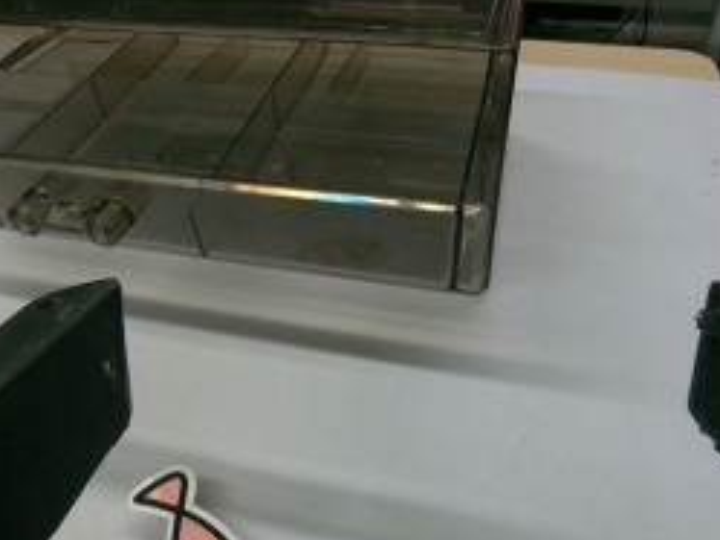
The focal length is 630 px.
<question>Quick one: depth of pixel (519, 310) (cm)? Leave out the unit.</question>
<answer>25</answer>
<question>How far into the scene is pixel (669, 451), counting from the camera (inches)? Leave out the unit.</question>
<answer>8</answer>
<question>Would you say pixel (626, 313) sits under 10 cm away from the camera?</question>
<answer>nope</answer>
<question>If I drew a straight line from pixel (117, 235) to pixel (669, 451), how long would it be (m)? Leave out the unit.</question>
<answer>0.18</answer>
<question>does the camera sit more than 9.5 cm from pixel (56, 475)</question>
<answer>nope</answer>
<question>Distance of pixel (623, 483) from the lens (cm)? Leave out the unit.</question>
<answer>20</answer>
